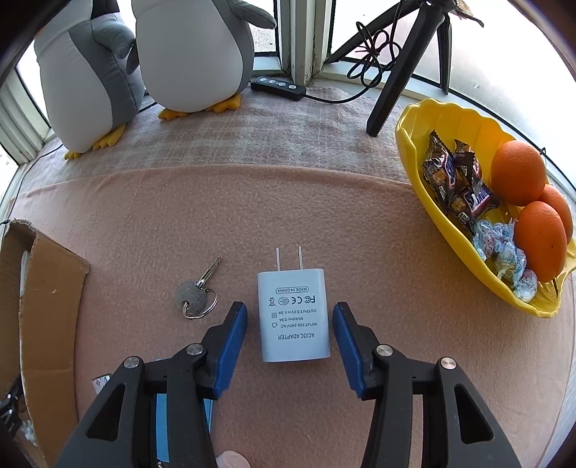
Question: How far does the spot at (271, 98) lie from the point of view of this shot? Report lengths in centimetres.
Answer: 21 cm

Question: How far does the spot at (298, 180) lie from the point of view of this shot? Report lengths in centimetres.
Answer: 16 cm

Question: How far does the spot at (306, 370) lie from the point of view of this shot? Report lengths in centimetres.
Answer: 12 cm

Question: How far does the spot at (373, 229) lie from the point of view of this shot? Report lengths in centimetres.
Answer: 15 cm

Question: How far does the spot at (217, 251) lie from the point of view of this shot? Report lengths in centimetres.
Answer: 14 cm

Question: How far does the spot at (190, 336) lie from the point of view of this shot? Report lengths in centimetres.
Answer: 12 cm

